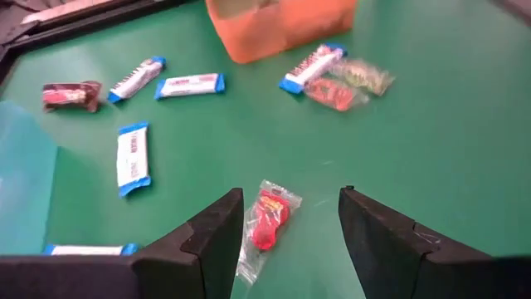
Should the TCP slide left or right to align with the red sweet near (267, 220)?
Left

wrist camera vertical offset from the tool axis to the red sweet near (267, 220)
Down by 0.071 meters

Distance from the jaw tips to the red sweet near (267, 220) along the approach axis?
0.089 meters

